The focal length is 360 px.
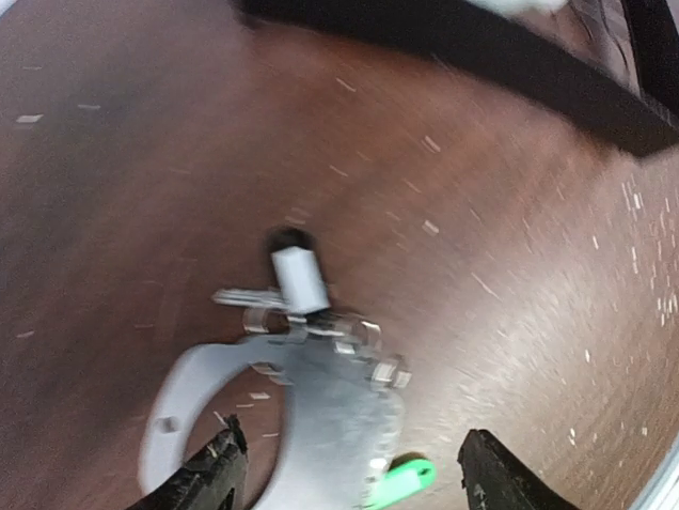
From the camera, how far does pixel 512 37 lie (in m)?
0.132

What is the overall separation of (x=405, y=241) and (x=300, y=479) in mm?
130

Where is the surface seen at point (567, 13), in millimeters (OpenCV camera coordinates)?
(172, -187, 194)

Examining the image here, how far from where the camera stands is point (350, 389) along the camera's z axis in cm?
16.2

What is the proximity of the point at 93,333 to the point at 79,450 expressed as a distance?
0.073 meters

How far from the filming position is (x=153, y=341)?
156mm

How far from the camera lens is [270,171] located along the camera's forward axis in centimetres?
16.8

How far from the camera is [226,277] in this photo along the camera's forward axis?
0.162m

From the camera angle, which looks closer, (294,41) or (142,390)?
(142,390)

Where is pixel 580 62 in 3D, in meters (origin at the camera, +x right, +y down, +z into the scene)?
(0.114, -0.093, 0.128)

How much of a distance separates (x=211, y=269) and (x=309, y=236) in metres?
0.049

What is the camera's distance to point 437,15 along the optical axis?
0.441ft

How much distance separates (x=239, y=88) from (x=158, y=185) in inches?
2.57

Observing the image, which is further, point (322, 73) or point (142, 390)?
point (322, 73)

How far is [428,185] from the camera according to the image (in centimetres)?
17.4

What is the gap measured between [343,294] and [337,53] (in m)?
0.129

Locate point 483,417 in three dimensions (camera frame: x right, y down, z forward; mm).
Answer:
(75, 85, 165)

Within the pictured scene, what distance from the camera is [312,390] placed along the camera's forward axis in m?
0.161

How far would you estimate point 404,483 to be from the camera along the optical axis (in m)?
0.156

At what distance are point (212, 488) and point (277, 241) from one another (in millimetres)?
114
